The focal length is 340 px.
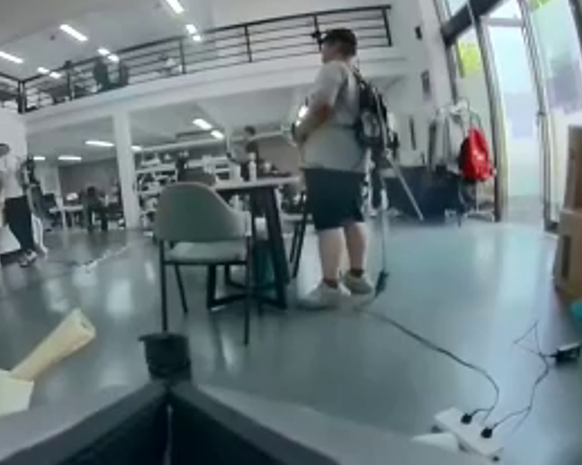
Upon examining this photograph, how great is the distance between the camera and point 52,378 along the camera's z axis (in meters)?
1.185

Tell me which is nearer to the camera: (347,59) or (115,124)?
(347,59)

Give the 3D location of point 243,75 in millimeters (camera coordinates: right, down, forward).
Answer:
(-716, -2752, 5578)

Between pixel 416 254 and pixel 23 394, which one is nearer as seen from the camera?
pixel 23 394

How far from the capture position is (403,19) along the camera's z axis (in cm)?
531.4

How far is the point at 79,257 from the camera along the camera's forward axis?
357.8cm

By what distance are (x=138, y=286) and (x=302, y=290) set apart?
1.287 m

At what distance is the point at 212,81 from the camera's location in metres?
5.563

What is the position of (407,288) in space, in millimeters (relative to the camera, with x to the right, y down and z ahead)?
(784, 370, 2327)

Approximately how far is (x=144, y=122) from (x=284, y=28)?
3.329m

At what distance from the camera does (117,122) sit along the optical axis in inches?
217.89

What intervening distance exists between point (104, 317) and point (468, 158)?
4.088 meters

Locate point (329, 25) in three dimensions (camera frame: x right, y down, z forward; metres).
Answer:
(0.869, -3.712, 5.759)

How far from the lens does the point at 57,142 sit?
597.0cm

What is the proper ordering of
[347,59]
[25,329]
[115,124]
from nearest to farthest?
[25,329] < [347,59] < [115,124]

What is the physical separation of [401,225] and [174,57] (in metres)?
5.000

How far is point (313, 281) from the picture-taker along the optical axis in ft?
8.213

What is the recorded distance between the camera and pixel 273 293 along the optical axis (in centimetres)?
213.2

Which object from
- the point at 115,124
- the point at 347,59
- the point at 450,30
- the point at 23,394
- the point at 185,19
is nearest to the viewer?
the point at 23,394

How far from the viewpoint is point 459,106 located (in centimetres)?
405.0

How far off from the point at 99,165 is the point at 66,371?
20.146 feet

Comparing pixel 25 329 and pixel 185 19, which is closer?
pixel 25 329

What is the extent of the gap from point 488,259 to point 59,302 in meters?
3.425
